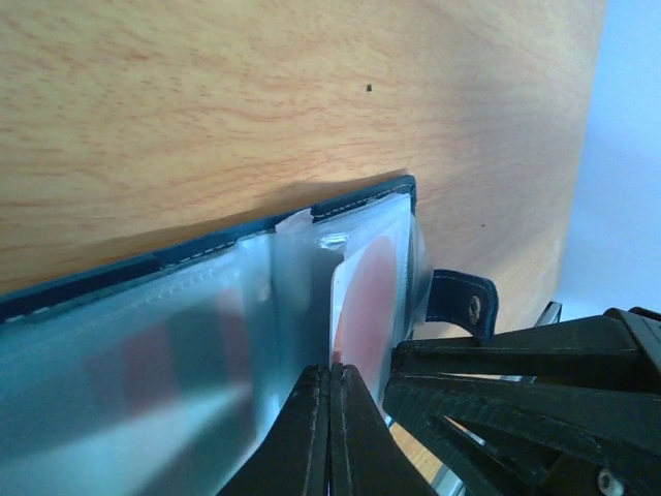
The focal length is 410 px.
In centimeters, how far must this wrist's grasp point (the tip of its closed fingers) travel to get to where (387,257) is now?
4.4

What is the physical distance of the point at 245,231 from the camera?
3.51 inches

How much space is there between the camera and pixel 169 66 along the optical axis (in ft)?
0.231

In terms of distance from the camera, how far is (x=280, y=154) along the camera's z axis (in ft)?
0.312

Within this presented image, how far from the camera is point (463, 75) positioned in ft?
0.565

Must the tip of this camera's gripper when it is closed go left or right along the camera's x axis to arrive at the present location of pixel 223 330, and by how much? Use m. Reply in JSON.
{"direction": "left", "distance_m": 0.023}

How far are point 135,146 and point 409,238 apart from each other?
3.57 inches

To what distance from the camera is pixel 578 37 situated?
368 millimetres

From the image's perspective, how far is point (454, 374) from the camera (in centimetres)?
13.3

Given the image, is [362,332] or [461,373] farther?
[461,373]

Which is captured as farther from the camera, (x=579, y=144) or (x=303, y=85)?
(x=579, y=144)

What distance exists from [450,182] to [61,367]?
0.161 metres

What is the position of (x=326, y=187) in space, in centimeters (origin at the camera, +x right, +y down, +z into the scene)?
(0.0, -1.6, 11.1)

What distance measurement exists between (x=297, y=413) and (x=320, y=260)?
0.033 meters

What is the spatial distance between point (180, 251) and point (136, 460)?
38 mm

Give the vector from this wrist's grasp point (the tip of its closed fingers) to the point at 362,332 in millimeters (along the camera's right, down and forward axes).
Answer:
(9, -9, 19)

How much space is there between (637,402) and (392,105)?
111 mm

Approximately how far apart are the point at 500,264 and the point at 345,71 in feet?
0.706

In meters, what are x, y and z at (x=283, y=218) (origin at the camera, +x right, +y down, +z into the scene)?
(-0.011, -0.006, 0.098)

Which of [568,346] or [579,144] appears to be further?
[579,144]

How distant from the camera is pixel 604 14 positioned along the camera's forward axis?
0.471 meters

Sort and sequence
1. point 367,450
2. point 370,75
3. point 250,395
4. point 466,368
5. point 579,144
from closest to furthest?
point 367,450
point 250,395
point 370,75
point 466,368
point 579,144

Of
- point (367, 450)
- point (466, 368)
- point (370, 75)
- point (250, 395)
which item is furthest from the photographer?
point (466, 368)

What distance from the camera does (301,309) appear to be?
0.095 m

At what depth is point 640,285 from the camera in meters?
0.542

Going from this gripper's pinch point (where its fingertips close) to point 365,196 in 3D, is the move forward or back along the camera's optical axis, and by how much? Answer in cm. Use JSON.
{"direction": "forward", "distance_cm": 2.6}

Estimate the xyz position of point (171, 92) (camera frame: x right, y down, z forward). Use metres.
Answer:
(-0.028, -0.027, 0.071)
